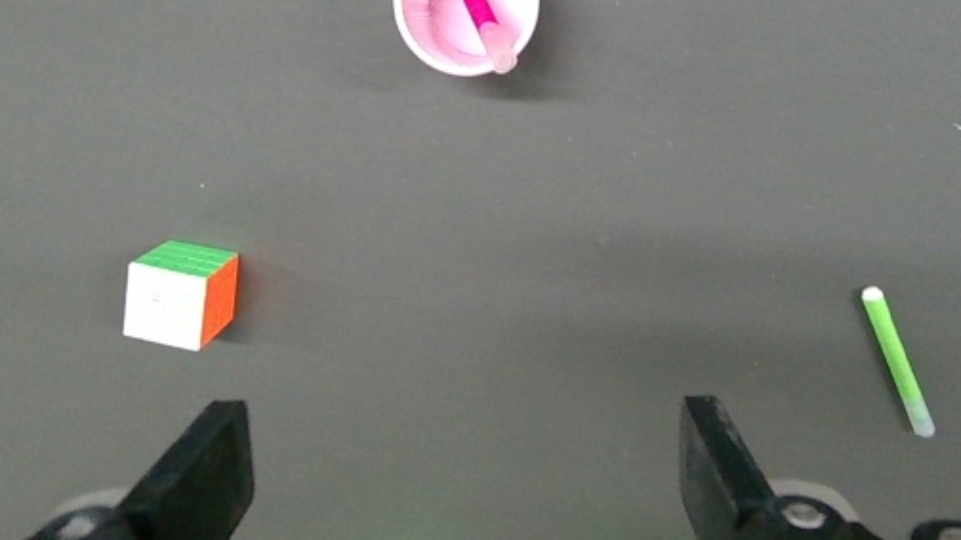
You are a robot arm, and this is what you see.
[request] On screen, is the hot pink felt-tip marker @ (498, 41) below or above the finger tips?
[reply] above
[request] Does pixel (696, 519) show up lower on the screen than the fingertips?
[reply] yes
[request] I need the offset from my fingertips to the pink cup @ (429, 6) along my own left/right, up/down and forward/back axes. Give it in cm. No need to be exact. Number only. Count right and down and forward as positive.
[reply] (-5, -15, 40)
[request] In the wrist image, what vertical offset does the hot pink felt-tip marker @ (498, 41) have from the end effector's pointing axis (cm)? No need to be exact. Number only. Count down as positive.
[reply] -11
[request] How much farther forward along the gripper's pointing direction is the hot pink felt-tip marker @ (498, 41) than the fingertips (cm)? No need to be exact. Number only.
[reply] 30
